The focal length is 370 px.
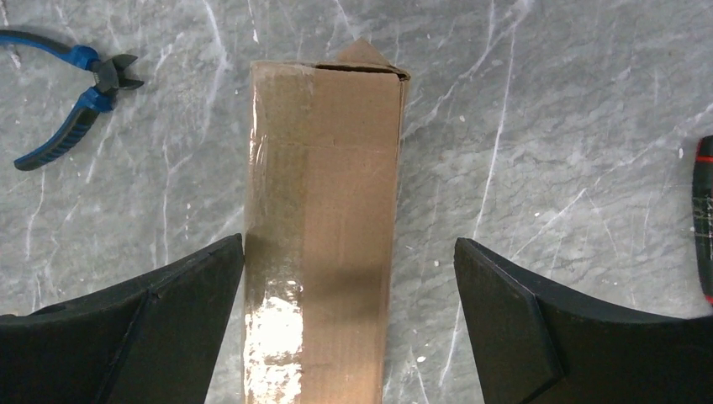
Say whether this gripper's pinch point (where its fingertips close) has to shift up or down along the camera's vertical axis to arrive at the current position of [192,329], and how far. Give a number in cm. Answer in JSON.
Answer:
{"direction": "down", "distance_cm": 2.0}

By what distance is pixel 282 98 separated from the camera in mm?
142

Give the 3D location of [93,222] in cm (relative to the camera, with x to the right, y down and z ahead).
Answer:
(-26.1, 2.2, 35.0)

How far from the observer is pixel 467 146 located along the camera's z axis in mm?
319

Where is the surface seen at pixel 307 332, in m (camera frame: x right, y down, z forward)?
(-0.024, 0.055, 0.154)

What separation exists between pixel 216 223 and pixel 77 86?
0.179 meters

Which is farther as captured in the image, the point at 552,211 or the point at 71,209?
the point at 71,209

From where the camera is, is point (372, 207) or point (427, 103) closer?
point (372, 207)

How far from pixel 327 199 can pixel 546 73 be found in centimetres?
25.8

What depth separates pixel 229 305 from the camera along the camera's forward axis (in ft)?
0.445

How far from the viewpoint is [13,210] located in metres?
0.353

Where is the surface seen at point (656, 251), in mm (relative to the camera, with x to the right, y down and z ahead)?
(260, 45, 320)

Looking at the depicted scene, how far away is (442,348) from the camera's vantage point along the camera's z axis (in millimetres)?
344

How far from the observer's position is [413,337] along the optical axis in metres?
0.344

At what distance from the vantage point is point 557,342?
2.81 inches

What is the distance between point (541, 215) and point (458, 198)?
7.5cm

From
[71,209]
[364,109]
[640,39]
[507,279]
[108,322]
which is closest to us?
[108,322]

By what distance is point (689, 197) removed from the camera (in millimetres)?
313

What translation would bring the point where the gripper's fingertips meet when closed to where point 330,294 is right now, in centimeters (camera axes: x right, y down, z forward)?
(-0.8, 2.0, 0.2)

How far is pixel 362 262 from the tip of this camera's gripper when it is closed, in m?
0.009

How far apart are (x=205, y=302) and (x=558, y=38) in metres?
0.332

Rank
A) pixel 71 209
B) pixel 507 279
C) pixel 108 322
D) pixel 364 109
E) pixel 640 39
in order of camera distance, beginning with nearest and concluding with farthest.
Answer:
1. pixel 108 322
2. pixel 507 279
3. pixel 364 109
4. pixel 640 39
5. pixel 71 209

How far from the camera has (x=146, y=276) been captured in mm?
107

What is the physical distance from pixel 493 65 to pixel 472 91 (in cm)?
2.8

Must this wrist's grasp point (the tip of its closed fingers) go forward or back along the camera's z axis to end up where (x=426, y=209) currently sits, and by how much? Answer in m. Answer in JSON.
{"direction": "forward", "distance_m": 0.179}

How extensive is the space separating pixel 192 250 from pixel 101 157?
12.2 centimetres

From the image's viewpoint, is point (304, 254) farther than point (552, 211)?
No
